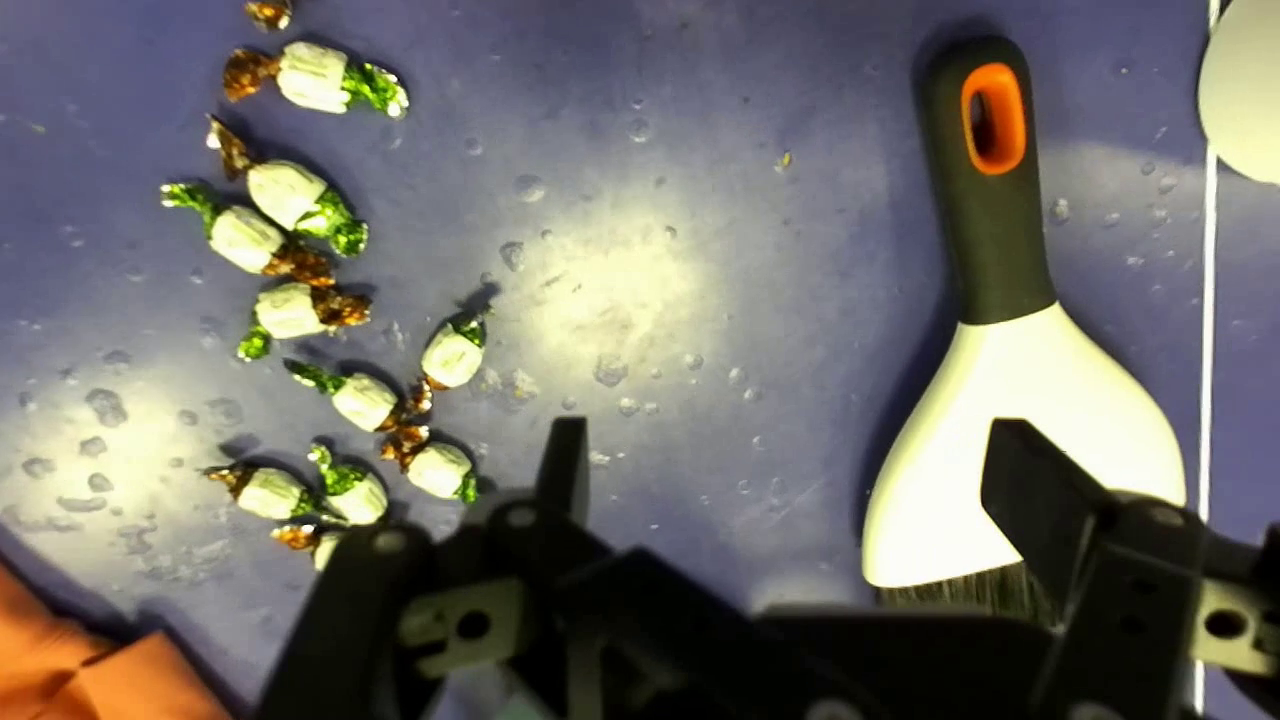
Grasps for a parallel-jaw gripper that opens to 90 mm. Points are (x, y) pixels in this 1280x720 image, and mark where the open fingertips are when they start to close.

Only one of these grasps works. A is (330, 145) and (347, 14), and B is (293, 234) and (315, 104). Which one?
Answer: A

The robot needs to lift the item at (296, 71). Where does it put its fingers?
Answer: [[329, 142], [348, 19]]

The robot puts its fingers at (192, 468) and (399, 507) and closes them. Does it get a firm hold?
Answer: Yes

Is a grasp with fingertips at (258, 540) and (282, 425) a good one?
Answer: Yes

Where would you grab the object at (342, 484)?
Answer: [[192, 460], [398, 511]]

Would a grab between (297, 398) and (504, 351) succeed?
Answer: Yes

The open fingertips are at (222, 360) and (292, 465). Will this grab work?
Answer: No

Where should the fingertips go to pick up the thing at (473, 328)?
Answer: [[301, 404], [505, 351]]

